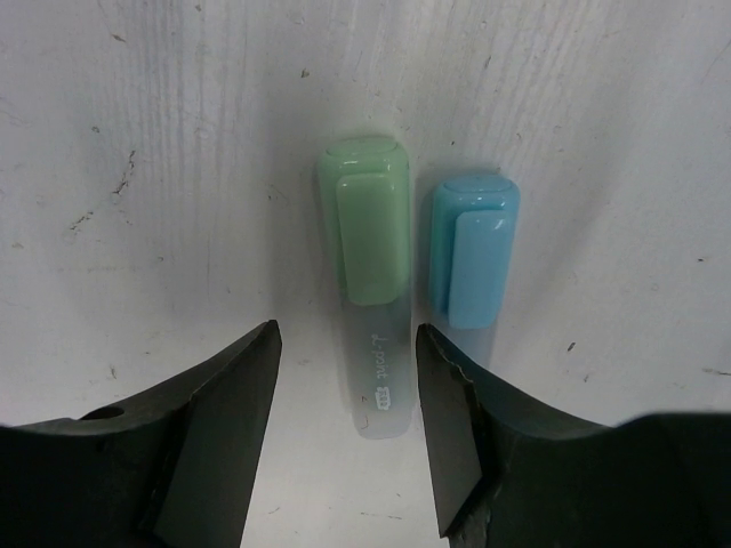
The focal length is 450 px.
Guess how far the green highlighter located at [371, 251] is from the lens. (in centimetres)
Approx. 12.1 centimetres
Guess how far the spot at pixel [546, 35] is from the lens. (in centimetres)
Approx. 10.6 centimetres
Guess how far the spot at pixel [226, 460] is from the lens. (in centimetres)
Approx. 9.3 centimetres
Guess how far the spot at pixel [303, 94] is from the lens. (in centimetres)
Approx. 11.2 centimetres
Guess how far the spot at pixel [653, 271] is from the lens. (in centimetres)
Approx. 14.9 centimetres
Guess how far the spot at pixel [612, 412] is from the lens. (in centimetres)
Approx. 19.5 centimetres
